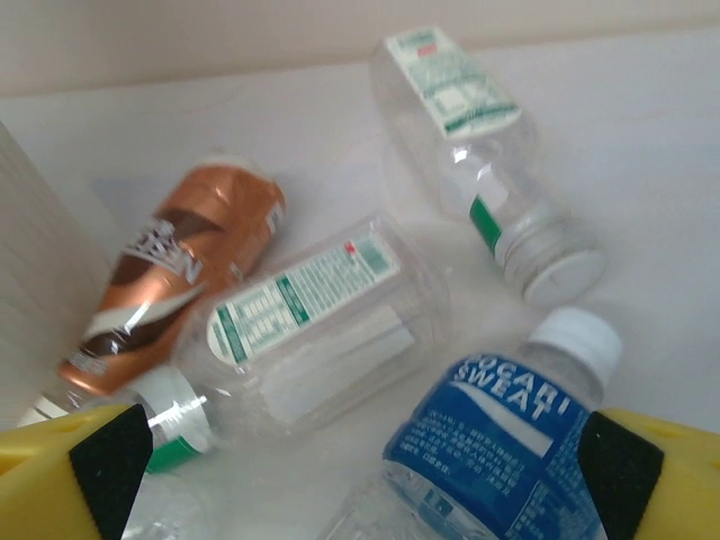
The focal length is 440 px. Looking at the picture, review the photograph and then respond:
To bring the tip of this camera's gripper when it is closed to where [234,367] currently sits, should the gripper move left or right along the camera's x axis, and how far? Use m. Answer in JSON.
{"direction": "left", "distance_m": 0.046}

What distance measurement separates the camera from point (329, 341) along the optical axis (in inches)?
6.52

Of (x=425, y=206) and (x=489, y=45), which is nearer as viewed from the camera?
(x=425, y=206)

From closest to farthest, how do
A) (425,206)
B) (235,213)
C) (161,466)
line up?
(161,466) → (235,213) → (425,206)

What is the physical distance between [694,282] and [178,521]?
0.850 feet

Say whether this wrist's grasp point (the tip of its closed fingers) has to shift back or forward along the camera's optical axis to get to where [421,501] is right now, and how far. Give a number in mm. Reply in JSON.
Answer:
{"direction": "forward", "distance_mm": 31}

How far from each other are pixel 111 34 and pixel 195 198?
34.3cm

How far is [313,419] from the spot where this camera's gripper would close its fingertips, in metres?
0.108

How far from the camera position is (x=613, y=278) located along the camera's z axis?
8.76 inches

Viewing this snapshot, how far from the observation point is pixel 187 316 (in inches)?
8.12

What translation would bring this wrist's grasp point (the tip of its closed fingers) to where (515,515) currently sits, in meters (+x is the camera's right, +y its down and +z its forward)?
(0.039, 0.029, 0.018)

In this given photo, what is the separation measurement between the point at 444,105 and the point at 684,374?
0.555 feet

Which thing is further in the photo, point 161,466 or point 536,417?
point 161,466

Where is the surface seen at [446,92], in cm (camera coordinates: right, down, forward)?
(4.9, -9.7, 24.2)

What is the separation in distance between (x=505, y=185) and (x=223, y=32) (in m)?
0.347

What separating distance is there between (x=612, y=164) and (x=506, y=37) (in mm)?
187

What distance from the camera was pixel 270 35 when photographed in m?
0.423

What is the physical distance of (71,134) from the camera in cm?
42.6

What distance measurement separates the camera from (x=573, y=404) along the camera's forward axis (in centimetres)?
12.8

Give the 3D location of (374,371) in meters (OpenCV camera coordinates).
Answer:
(0.007, 0.045, 0.195)

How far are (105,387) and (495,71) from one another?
36.4cm

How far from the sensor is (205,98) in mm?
427

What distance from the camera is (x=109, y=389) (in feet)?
0.641

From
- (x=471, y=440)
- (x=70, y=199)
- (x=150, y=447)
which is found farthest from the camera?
(x=70, y=199)

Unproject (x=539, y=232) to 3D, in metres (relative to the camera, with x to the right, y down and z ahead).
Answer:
(0.081, -0.017, 0.196)

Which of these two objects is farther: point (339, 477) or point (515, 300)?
point (515, 300)

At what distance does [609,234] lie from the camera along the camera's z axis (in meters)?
0.241
